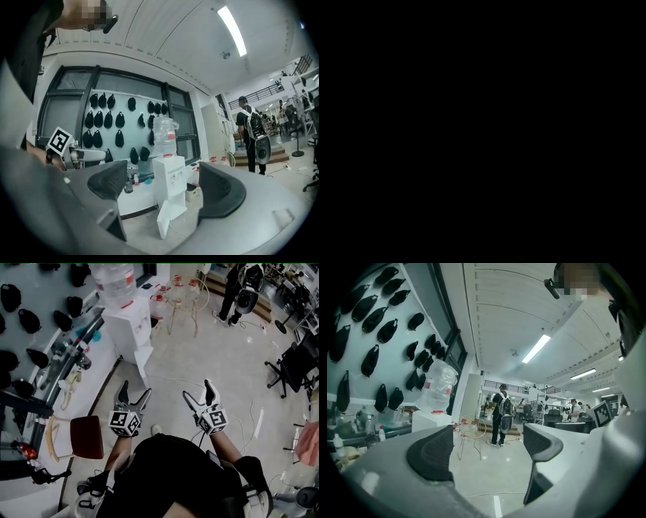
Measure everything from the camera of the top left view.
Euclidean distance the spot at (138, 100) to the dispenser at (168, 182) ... 145 cm
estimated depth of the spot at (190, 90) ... 232 cm
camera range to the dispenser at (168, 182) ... 68 cm
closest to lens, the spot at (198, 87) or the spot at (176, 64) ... the spot at (176, 64)
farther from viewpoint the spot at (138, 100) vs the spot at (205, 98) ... the spot at (205, 98)
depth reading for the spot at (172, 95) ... 209 cm
